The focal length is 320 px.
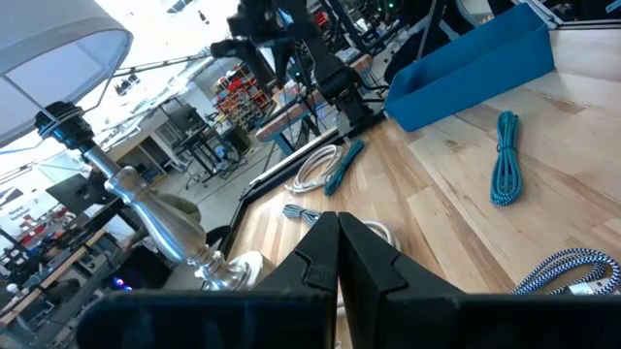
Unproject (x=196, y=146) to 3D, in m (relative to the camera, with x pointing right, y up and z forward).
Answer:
(-1.790, 0.462, 4.827)

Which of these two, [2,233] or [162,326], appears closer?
[162,326]

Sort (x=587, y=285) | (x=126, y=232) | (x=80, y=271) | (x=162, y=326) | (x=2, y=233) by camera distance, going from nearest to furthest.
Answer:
(x=162, y=326), (x=587, y=285), (x=2, y=233), (x=80, y=271), (x=126, y=232)

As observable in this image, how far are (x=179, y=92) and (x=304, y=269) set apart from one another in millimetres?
5089

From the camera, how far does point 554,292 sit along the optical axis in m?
0.219

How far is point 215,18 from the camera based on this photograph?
14.655 ft

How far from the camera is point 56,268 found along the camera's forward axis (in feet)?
10.694

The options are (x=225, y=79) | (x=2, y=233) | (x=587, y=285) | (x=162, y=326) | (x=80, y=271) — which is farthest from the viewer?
(x=225, y=79)

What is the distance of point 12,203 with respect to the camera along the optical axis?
3.179 m

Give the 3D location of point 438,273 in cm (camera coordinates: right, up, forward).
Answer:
(11.9, -9.2, 29.6)

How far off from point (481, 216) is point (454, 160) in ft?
0.402

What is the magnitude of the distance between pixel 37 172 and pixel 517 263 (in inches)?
170.57

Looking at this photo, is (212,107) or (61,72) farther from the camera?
(212,107)

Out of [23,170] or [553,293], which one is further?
[23,170]

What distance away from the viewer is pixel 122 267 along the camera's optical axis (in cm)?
360.3

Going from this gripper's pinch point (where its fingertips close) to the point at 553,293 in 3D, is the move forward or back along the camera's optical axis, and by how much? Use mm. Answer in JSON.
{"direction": "forward", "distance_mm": 109}

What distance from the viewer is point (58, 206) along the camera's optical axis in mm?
3357

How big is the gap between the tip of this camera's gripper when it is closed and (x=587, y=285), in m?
0.203

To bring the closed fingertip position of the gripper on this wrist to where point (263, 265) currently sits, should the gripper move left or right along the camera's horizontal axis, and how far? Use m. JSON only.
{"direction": "left", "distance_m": 0.083}

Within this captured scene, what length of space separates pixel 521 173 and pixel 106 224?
15.377ft

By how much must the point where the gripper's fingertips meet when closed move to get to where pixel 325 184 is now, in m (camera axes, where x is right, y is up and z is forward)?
(0.015, 0.003, 0.524)

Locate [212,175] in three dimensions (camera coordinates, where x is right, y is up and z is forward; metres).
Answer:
(-1.608, 0.014, 5.010)

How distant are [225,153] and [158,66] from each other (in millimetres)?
1548

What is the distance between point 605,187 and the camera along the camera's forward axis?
261 mm

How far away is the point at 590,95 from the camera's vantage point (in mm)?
360

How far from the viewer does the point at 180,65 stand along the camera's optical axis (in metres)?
4.530

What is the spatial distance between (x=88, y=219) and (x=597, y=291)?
4292 mm
